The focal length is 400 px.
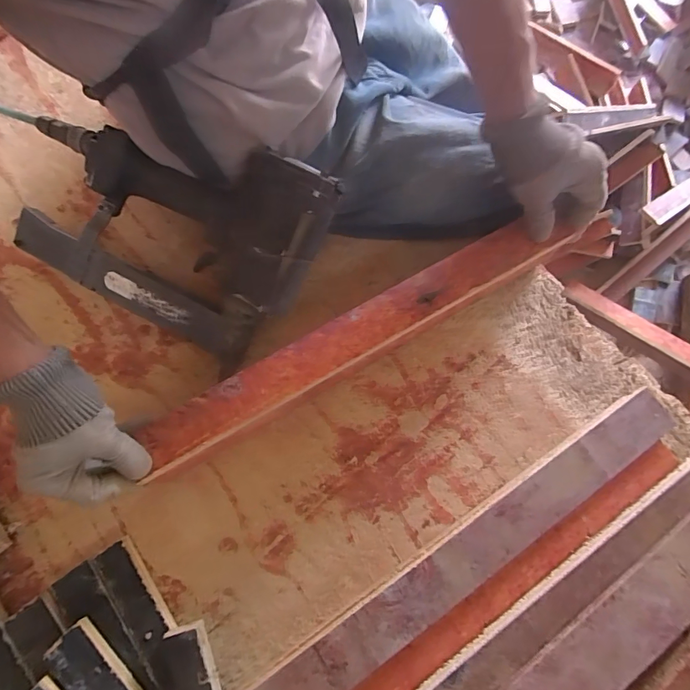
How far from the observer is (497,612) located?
1.247 feet

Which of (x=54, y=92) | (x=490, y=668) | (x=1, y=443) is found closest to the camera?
(x=490, y=668)

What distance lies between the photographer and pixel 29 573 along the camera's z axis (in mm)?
402

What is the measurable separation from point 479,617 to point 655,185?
1265mm

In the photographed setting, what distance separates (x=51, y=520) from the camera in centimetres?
41.7

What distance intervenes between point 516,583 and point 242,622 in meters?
0.27

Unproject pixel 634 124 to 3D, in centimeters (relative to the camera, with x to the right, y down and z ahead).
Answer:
(79.7, -60.7, 109.9)

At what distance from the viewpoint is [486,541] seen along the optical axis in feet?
1.27

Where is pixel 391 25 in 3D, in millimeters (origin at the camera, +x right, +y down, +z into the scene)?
(53, -366, 458)

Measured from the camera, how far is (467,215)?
18.46 inches

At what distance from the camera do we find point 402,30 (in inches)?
18.60

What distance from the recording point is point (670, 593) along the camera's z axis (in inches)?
13.85

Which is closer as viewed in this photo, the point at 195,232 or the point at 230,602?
the point at 230,602

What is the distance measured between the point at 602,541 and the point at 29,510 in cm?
58.5

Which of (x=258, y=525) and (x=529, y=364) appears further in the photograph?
(x=529, y=364)

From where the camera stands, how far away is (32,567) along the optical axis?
0.40 m

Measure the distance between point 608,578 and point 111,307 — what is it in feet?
1.97

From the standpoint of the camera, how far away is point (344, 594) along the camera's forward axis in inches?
15.51

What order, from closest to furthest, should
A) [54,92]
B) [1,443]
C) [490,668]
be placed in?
[490,668], [1,443], [54,92]

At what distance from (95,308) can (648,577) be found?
639 millimetres

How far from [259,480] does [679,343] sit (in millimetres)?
1103

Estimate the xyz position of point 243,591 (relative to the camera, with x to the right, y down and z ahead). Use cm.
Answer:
(-10.1, 24.4, 39.6)
